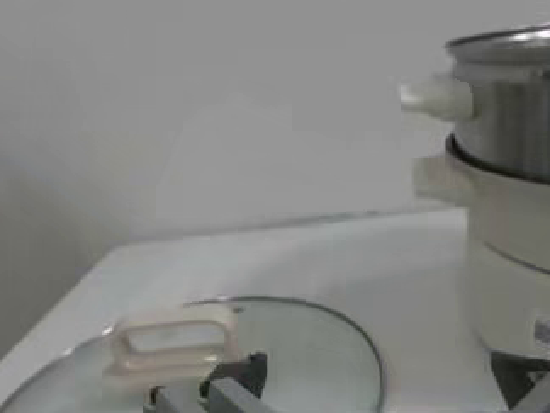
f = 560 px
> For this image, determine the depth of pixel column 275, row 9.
About 25.9 in from the camera.
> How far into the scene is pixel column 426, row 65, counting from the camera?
Estimated at 25.6 in.
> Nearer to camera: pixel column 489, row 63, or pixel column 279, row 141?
Pixel column 489, row 63 is closer to the camera.
